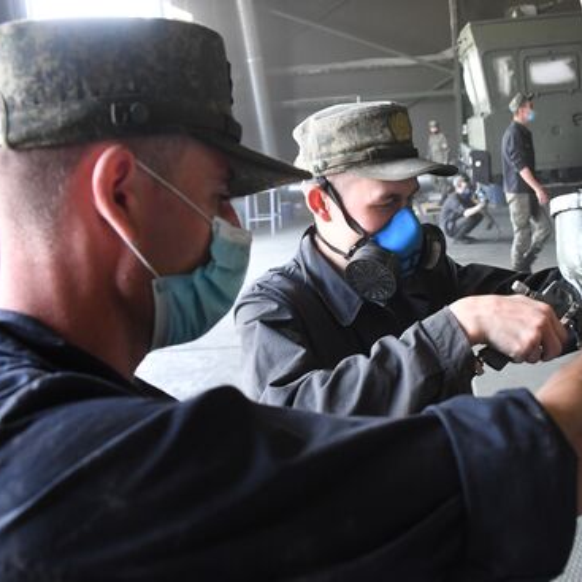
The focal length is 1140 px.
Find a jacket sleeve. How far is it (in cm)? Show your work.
Location: (352, 376)
Edge pixels: (241, 348), (470, 376)
Size in the image = sqrt((470 - 241)^2 + (376 - 348)^2) = 231 px
Real size: about 25.6 cm
Distance = focal length * real size / size in the image = 1140 * 25.6 / 231 = 126.3 cm
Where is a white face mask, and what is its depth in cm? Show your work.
Location: (200, 284)
Edge pixels: (179, 343), (216, 216)
Size in the image = sqrt((216 - 179)^2 + (343 - 216)^2) = 132 px
Real size: about 12.4 cm
Distance = focal length * real size / size in the image = 1140 * 12.4 / 132 = 107.1 cm
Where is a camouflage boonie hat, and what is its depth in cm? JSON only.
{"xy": [114, 88], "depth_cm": 96.6}
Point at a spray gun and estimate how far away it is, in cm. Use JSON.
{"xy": [579, 262], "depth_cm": 119.0}
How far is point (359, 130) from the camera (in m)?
1.506
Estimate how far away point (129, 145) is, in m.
0.976
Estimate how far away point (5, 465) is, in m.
0.839
